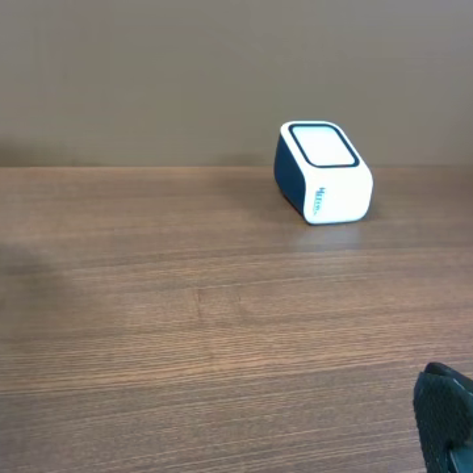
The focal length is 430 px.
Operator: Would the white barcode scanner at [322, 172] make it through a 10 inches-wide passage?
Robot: Yes.
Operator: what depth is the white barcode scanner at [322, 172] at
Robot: Maybe 18.9 inches.
